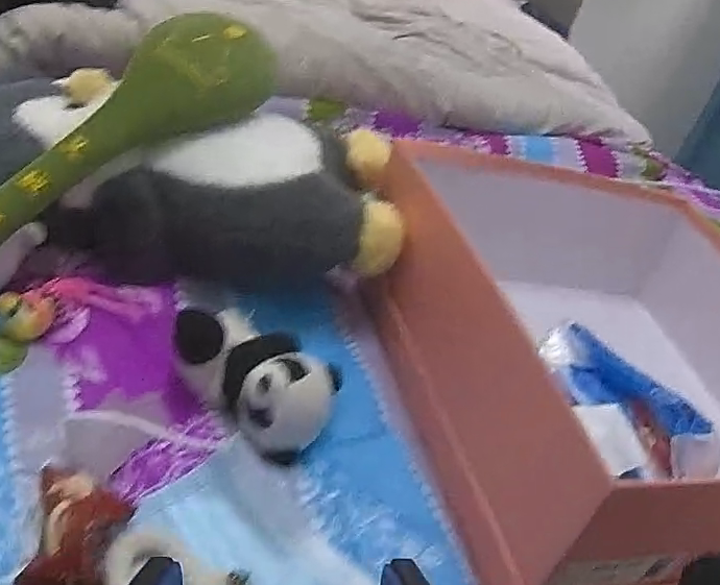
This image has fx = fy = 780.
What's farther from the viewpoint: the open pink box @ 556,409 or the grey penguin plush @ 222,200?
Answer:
The grey penguin plush
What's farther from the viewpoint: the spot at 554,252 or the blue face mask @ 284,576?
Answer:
The spot at 554,252
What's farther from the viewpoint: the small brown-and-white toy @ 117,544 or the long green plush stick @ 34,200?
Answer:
The long green plush stick
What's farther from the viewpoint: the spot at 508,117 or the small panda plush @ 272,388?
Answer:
The spot at 508,117
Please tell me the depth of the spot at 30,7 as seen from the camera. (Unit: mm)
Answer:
652 millimetres
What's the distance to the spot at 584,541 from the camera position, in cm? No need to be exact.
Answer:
34 centimetres
